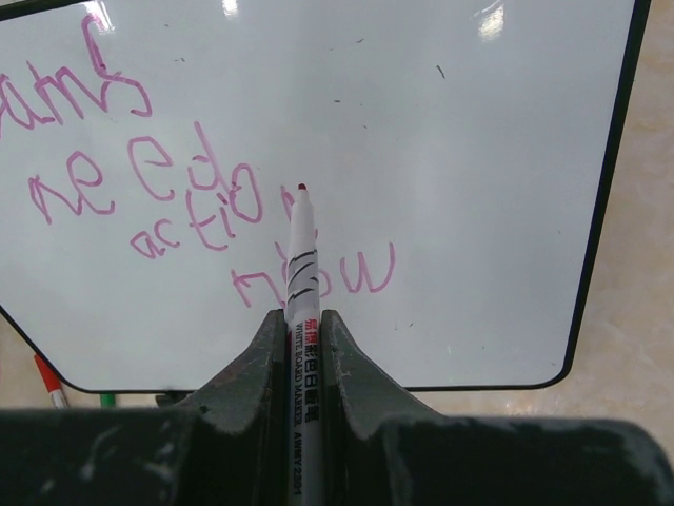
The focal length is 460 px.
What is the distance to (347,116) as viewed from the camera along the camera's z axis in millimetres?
218

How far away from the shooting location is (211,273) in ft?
0.967

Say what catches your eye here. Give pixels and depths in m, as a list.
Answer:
- whiteboard (463, 158): 0.226 m
- marker (302, 242): 0.150 m

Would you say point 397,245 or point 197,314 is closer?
point 397,245

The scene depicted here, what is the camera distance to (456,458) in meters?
0.033

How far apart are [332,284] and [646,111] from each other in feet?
0.959

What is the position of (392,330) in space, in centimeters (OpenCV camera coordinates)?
(3.7, 5.3, 31.2)

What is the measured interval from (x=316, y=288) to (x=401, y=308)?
16.9 centimetres

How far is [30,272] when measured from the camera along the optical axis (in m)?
0.312

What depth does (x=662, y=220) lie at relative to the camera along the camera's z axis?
0.357m

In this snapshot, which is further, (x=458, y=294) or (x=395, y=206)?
(x=458, y=294)

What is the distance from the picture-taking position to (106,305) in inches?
12.82

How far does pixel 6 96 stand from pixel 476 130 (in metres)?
0.238

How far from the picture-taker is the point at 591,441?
3.4 cm

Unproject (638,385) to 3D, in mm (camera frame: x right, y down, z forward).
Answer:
(226, 99, 346)

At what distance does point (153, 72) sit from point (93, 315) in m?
0.205

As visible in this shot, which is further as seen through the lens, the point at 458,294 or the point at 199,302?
the point at 199,302

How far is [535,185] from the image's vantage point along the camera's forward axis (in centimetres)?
23.2
